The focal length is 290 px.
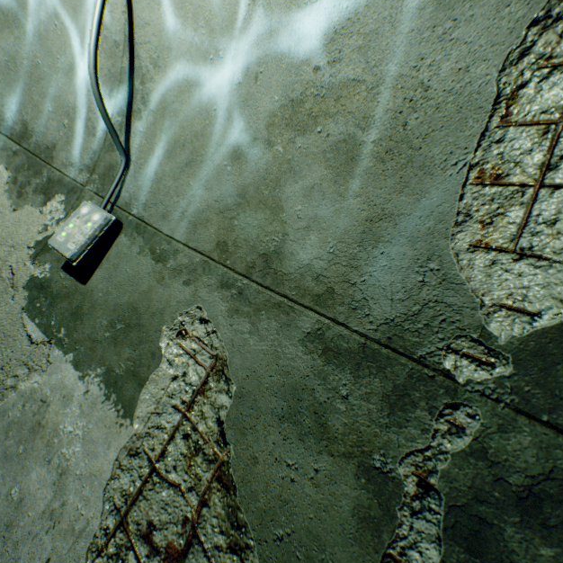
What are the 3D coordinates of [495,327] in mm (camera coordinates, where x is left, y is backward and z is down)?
(-605, -818, 131)

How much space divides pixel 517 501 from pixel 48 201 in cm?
308

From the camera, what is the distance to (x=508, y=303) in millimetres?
809

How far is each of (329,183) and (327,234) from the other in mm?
223

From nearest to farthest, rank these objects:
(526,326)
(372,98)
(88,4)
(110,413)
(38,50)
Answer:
(526,326), (372,98), (110,413), (88,4), (38,50)

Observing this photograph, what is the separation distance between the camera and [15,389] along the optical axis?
181 cm

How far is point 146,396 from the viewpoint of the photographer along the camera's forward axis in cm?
146

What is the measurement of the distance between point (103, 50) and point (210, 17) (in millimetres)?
992

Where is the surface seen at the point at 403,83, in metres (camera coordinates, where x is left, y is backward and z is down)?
(-0.43, -1.01, -0.70)

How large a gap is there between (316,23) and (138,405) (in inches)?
75.8

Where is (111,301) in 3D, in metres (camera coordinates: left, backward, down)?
(1.09, -1.85, 0.13)

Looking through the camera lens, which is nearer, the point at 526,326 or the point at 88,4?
the point at 526,326

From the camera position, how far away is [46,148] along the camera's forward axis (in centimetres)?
230

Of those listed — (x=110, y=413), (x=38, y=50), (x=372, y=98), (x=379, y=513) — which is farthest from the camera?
(x=38, y=50)

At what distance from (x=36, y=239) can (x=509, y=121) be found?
287cm

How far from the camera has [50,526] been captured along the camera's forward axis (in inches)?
53.6

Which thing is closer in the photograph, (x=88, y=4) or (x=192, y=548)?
(x=192, y=548)

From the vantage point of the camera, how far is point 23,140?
2320 millimetres

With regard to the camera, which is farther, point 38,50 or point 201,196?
point 38,50

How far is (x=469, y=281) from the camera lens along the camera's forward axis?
878mm

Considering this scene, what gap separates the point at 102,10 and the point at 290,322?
2.07m

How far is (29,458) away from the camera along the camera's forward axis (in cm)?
159

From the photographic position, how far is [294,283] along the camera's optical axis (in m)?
1.28
